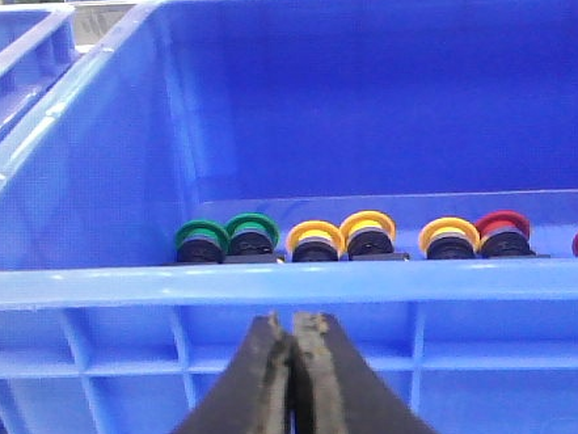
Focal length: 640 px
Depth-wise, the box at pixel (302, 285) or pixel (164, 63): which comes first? The box at pixel (302, 285).
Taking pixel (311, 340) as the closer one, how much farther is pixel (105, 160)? About 20.9 centimeters.
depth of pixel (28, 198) About 23.9 centimeters.
